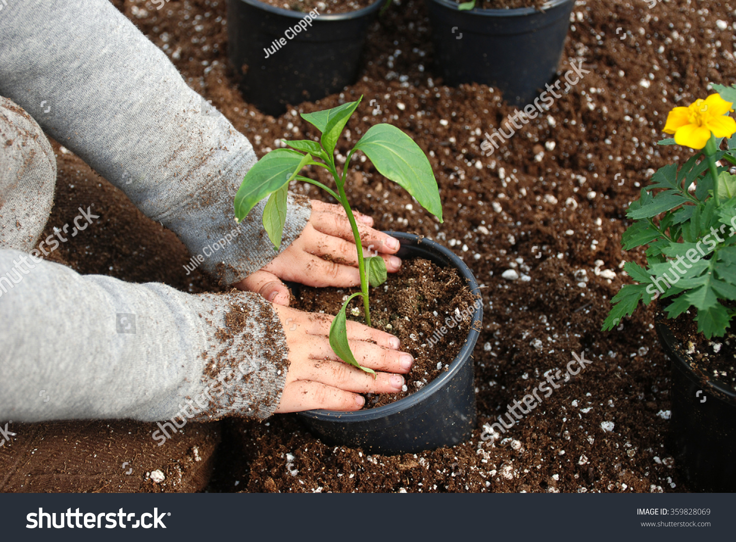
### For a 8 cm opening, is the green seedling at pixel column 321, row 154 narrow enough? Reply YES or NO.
NO

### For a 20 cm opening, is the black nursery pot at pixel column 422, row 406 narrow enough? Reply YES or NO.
YES

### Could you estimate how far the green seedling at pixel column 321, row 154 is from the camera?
51.0 cm

